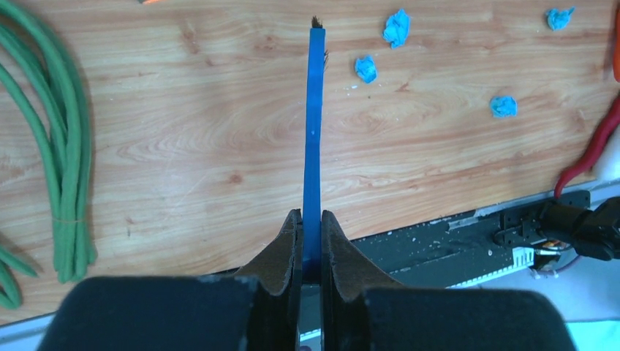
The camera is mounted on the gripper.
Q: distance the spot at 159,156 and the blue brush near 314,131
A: 27.9 cm
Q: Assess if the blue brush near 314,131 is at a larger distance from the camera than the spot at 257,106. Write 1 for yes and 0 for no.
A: 0
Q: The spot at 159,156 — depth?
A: 36.9 cm
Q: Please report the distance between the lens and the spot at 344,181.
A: 44.1 cm
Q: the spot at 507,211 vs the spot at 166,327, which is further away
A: The spot at 507,211
